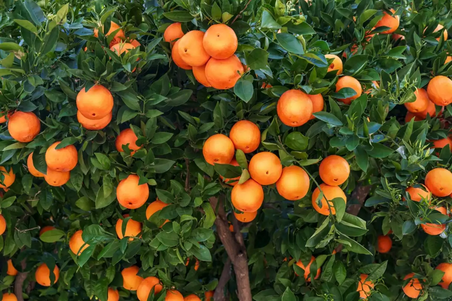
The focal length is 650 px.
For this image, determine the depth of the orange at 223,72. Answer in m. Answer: Roughly 1.30 m.
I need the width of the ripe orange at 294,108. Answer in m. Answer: Roughly 0.07 m.
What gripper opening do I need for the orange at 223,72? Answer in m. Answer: Roughly 0.08 m.
